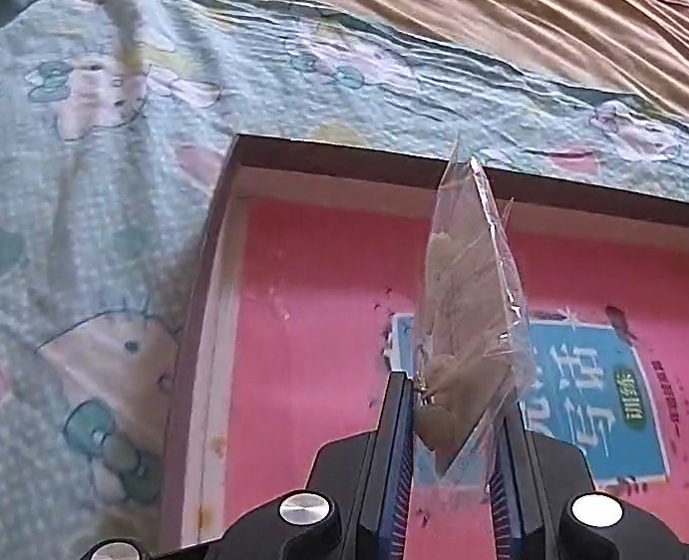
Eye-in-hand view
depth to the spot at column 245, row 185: 293 millimetres.
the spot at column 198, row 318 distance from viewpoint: 224 millimetres.
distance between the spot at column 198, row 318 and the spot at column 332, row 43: 263 millimetres.
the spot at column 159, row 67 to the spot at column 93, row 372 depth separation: 127 millimetres.
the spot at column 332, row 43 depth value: 412 millimetres.
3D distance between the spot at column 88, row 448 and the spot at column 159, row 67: 243 millimetres.
